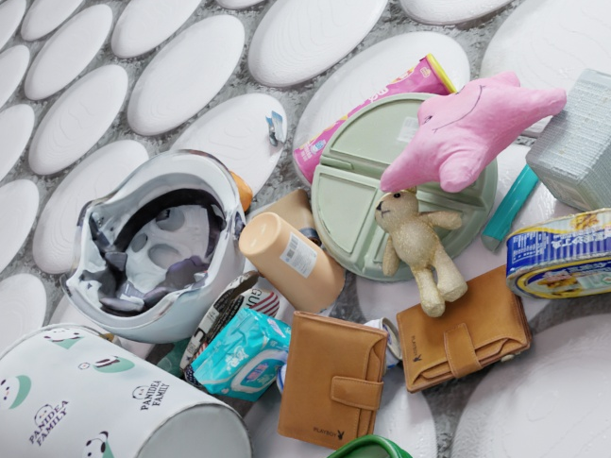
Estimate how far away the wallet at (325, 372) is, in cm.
88.2
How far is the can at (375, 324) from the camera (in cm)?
92.3
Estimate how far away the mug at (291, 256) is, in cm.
100.4
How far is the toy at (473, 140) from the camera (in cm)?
89.8
